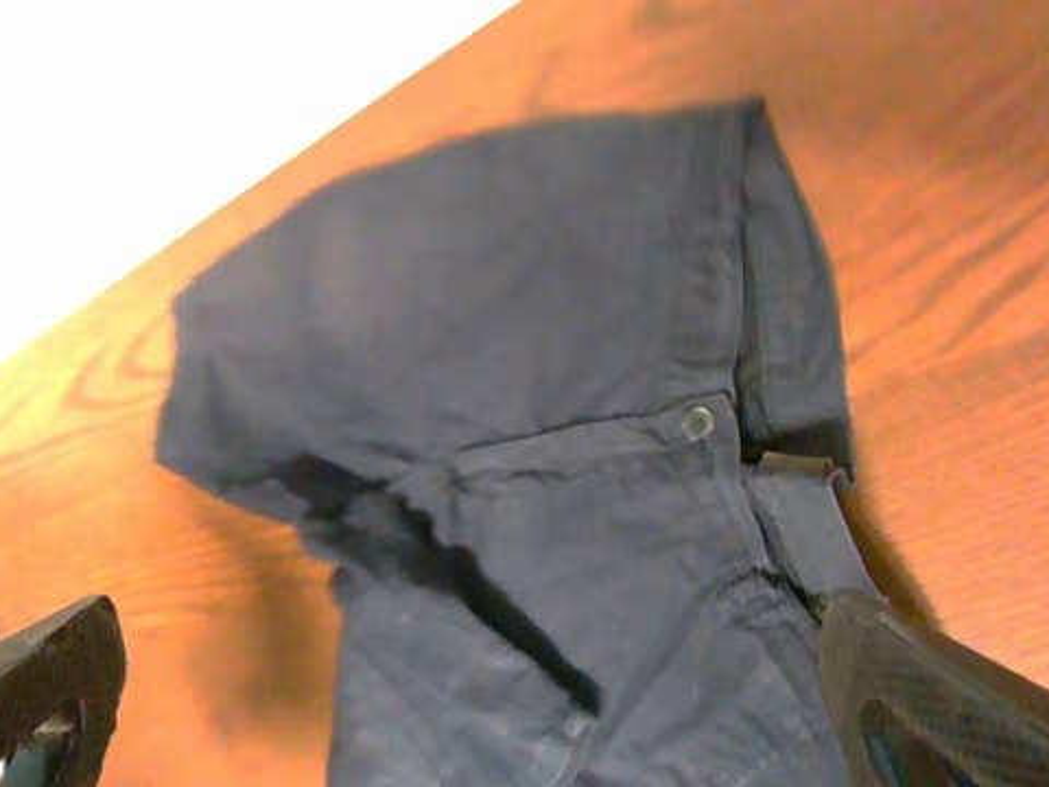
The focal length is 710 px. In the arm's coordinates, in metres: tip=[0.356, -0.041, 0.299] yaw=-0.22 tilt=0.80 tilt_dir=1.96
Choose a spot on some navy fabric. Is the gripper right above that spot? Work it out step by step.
Navy fabric: at (508, 353)
Where the gripper would land: (784, 567)
Error right in the picture ≈ -0.158 m
Error up in the picture ≈ 0.133 m
Picture right, in the arm's axes = (cos(yaw), sin(yaw)) = (cos(-0.22), sin(-0.22)) = (0.976, -0.218)
Picture up, in the arm's axes = (-sin(yaw), cos(yaw)) = (0.218, 0.976)
Move = error right × picture right + error up × picture up = -0.158 × (0.976, -0.218) + 0.133 × (0.218, 0.976) = (-0.125, 0.164) m
Target = tip + move = (0.356, -0.041) + (-0.125, 0.164) = (0.231, 0.123) m
Length of the move = √((-0.125)² + 0.164²) = 0.206 m
Lined up (within 0.02 m)? 0.206 ≥ 0.02, so no
